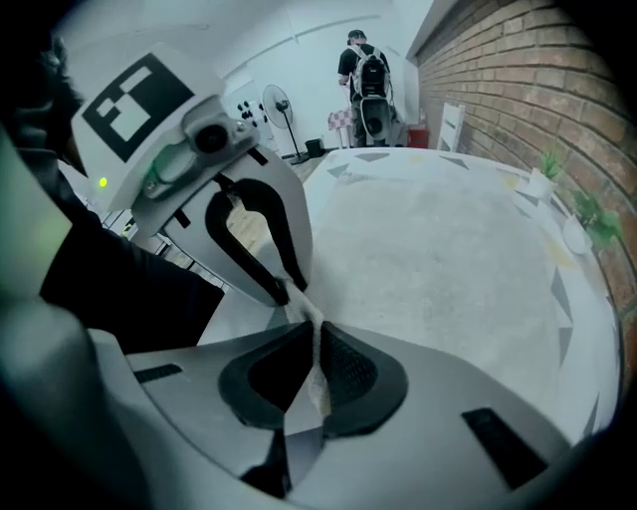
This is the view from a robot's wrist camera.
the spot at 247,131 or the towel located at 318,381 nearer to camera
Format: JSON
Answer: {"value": "spot at 247,131"}
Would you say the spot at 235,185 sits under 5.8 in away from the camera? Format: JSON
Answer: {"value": true}
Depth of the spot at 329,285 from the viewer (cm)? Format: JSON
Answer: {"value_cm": 13.8}
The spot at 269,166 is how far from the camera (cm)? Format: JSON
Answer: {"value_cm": 9.6}
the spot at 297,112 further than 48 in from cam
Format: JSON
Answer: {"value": true}
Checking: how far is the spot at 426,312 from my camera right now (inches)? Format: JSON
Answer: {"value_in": 4.0}
